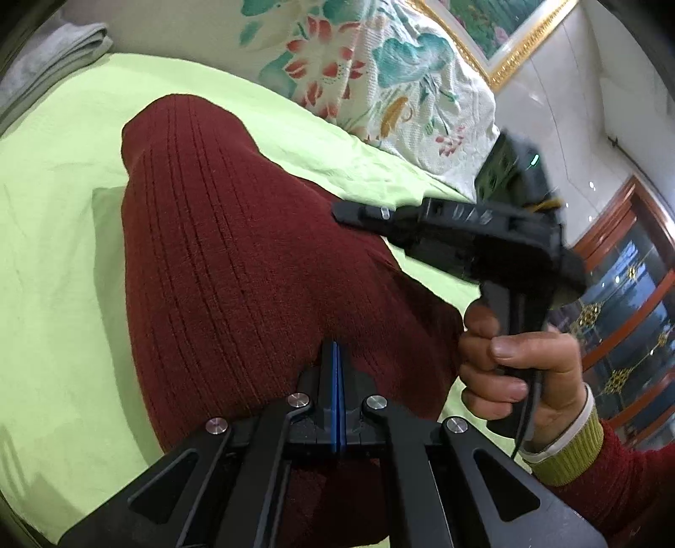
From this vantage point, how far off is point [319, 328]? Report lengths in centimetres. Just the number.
11.8
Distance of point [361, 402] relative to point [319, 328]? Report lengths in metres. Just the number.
0.046
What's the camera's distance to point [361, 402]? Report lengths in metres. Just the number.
0.079
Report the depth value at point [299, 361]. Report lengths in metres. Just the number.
0.105
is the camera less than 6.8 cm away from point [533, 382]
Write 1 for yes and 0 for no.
0
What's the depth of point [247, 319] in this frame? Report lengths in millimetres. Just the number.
100
